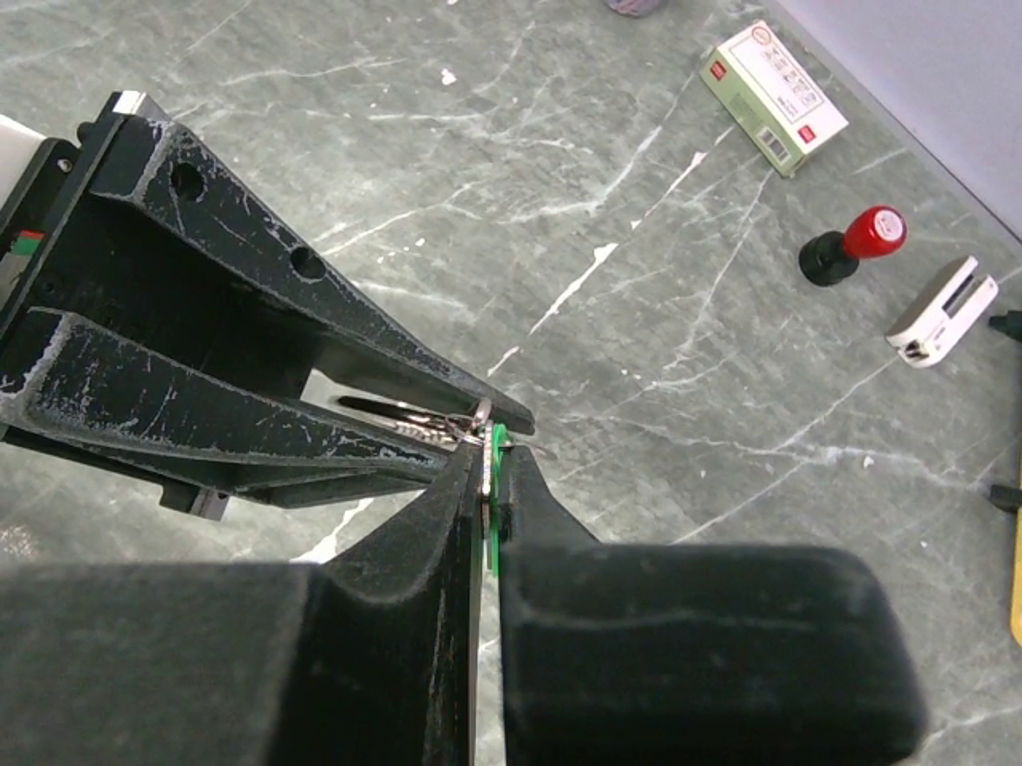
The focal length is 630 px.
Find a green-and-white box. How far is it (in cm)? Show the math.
Pixel: (754, 72)
Endpoints: (726, 42), (817, 151)
Apparent size = √((817 − 726)² + (151 − 42)²) = 142 px
Physical size ≈ 11.2 cm
Distance from the camera = focal length × physical size ÷ apparent size = 630 × 11.2 ÷ 142 = 49.7 cm
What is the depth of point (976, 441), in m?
0.509
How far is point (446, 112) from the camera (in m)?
0.469
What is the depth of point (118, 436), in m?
0.125
